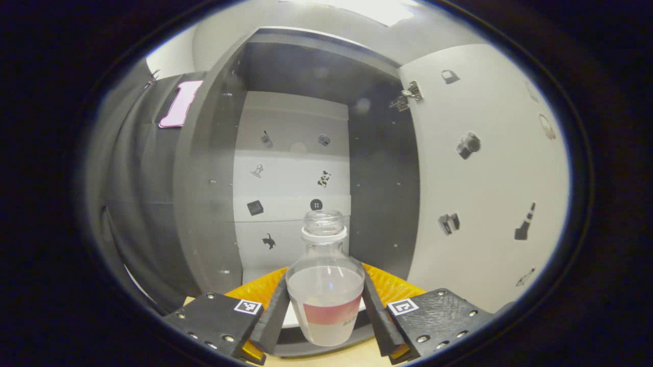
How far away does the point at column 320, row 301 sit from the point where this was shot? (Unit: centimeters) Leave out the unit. 8.5
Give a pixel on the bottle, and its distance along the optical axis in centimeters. column 324, row 286, 9.0 centimetres
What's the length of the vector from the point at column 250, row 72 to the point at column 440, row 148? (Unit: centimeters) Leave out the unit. 46.8
